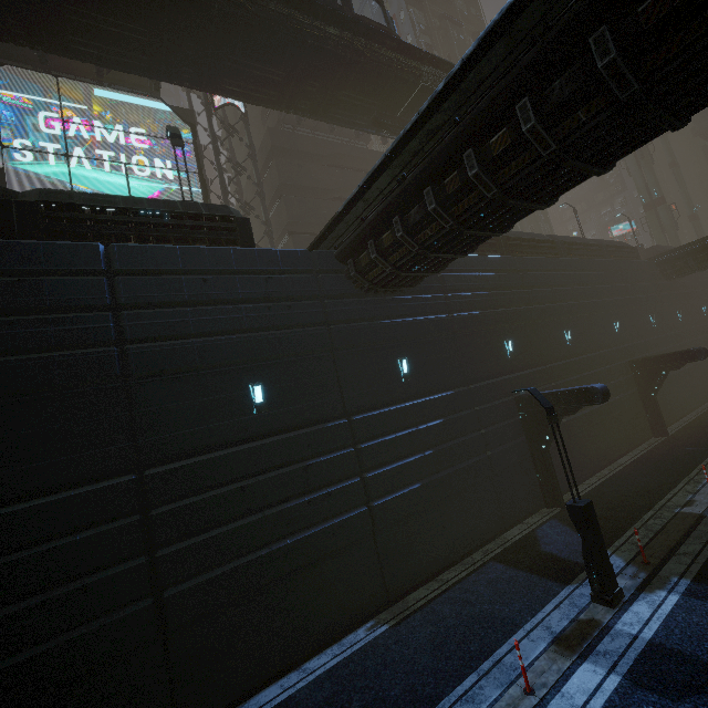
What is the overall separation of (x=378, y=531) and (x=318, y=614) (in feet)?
9.36

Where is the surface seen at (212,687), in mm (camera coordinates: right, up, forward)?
(-3368, -7964, 8453)

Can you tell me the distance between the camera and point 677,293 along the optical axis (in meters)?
29.9

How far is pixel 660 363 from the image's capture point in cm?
2112

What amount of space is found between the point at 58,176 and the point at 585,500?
2653cm

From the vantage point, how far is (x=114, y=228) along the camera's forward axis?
9.94 meters

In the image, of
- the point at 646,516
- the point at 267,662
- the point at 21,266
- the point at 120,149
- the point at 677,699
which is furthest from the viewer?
the point at 120,149

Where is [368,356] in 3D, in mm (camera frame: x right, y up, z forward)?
(543, -101, 12883)

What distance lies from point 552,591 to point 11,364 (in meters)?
14.8

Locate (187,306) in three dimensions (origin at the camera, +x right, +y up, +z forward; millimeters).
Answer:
(-4762, 1345, 10125)

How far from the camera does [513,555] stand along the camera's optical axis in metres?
12.2

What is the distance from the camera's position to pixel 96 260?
9.07m

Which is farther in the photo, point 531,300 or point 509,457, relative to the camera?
point 531,300

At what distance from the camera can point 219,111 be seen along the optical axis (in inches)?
1590

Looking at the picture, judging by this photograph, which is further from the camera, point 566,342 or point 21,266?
point 566,342

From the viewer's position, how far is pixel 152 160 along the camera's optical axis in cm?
2080

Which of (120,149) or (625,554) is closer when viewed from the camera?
(625,554)

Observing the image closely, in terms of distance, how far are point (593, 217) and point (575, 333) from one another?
61.4 meters

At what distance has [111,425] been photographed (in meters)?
8.62

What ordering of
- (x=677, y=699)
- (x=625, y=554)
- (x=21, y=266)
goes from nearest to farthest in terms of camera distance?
(x=677, y=699), (x=21, y=266), (x=625, y=554)

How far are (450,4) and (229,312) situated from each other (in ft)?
189

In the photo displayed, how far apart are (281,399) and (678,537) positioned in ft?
43.0

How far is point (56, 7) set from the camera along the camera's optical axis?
43.5 ft
